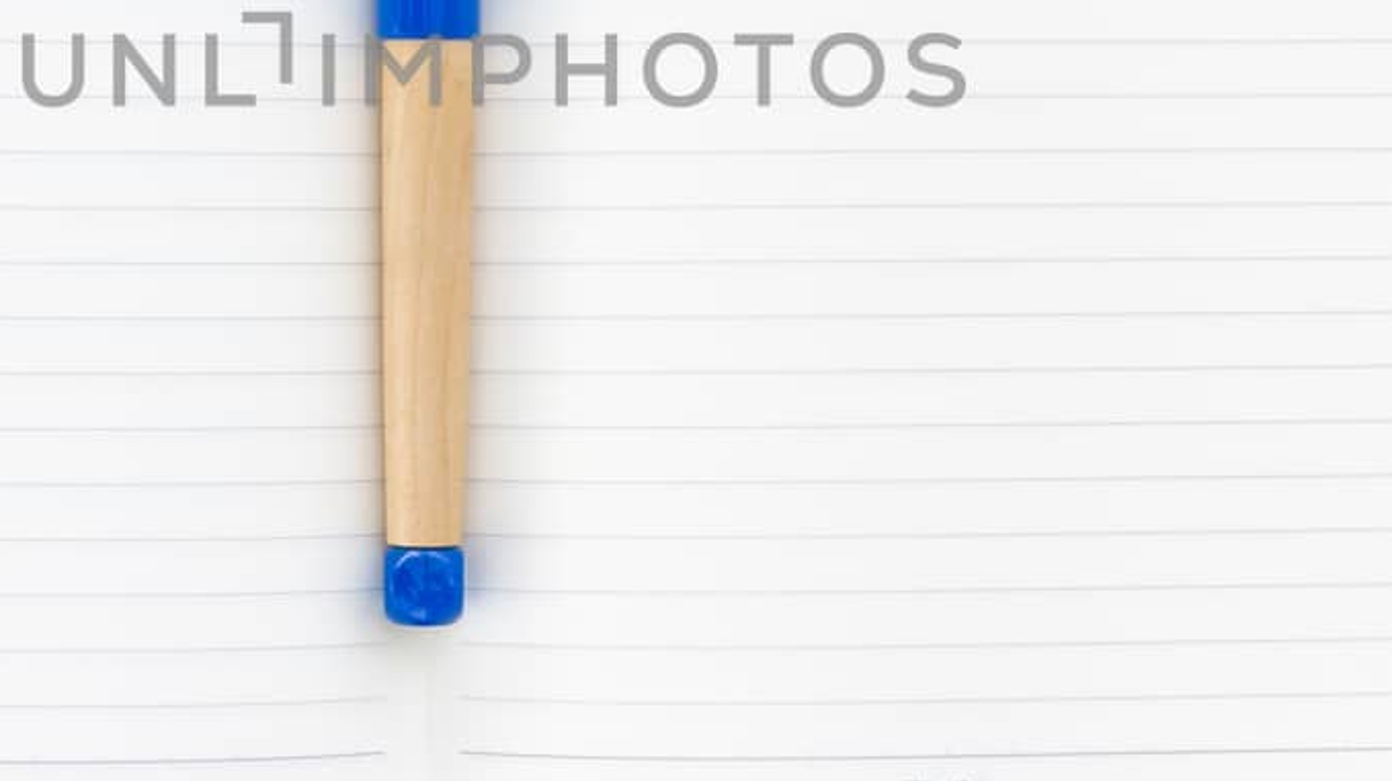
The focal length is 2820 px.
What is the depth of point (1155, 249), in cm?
39.5
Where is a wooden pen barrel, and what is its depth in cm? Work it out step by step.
Position in the image: (429, 283)
Edge pixels: (429, 39), (429, 546)
Size in pixels = 546 - 39 = 507 px
Physical size: about 6.9 cm
Depth = focal length * physical size / size in pixels = 2820 * 6.9 / 507 = 38.4 cm
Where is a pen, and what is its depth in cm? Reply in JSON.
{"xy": [425, 152], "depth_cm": 38.4}
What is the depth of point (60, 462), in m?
0.388
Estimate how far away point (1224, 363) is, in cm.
39.6
